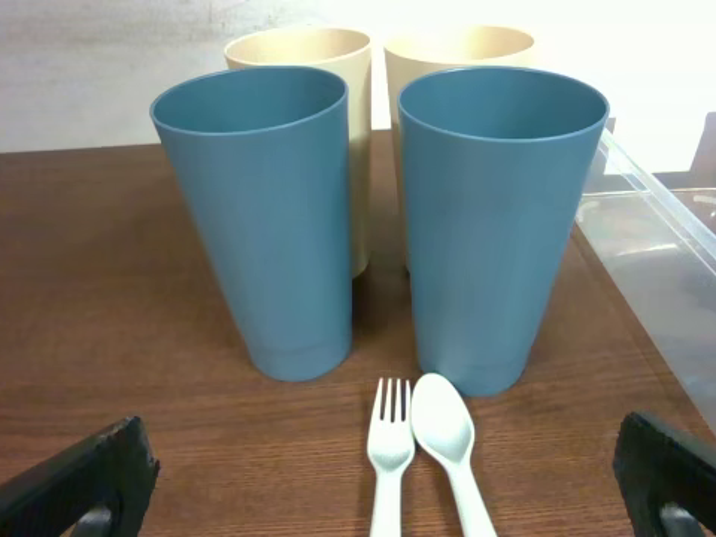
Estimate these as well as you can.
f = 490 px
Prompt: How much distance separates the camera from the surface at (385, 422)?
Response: 10.7 inches

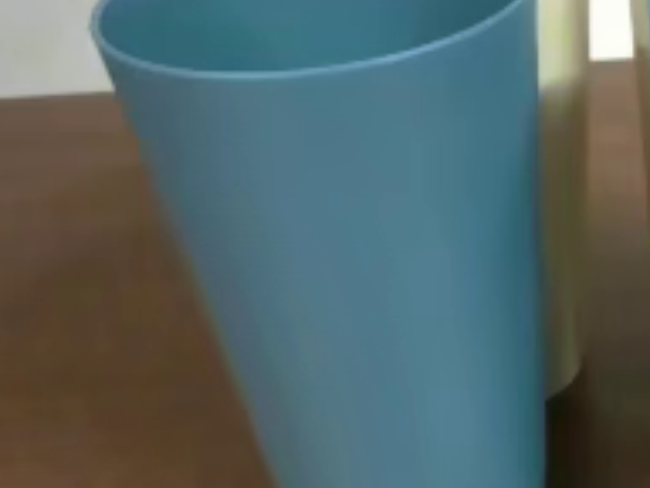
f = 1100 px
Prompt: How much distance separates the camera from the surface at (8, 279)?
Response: 20.0 inches

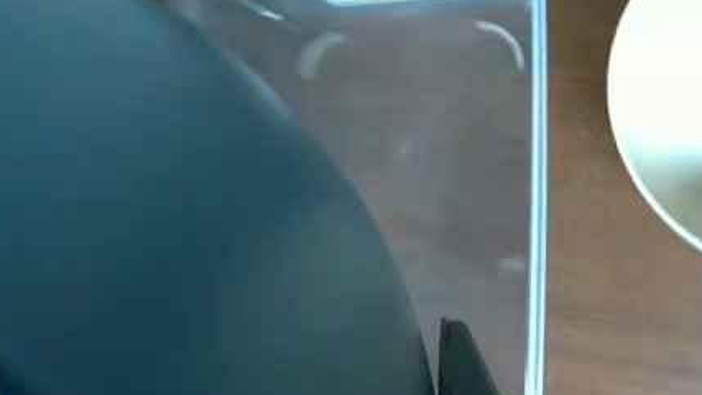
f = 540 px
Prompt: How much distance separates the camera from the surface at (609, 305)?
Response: 11.8 inches

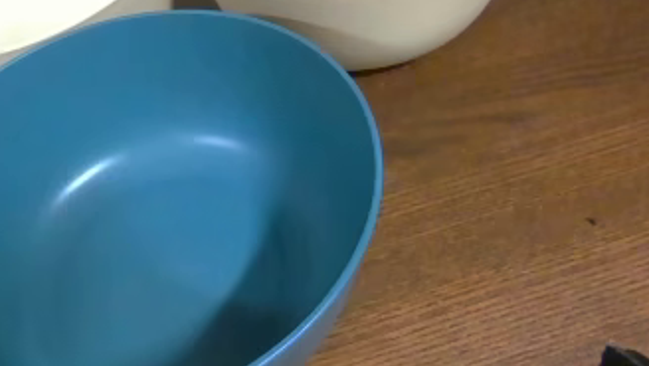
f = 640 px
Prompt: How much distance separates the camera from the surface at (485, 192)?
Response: 10.8 inches

